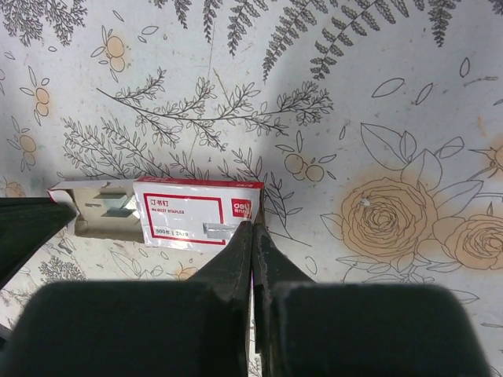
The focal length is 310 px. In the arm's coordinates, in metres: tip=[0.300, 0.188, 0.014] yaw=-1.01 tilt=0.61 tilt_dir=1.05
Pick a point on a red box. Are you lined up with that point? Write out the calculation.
Red box: at (197, 214)
Going straight down, the gripper lands at: (259, 221)
Offset right in the image ~ -0.028 m
Offset up in the image ~ 0.005 m
Image right, in the arm's axes = (cos(yaw), sin(yaw)) = (cos(-1.01), sin(-1.01)) = (0.532, -0.847)
Image up, in the arm's axes = (-sin(yaw), cos(yaw)) = (0.847, 0.532)
Move = offset right * image right + offset up * image up = -0.028 * (0.532, -0.847) + 0.005 * (0.847, 0.532) = (-0.011, 0.026) m
Target = tip + move = (0.300, 0.188) + (-0.011, 0.026) = (0.289, 0.214) m
Length of the move = sqrt((-0.011)**2 + 0.026**2) = 0.028 m
Lined up (within 0.02 m)? 0.028 >= 0.02, so no
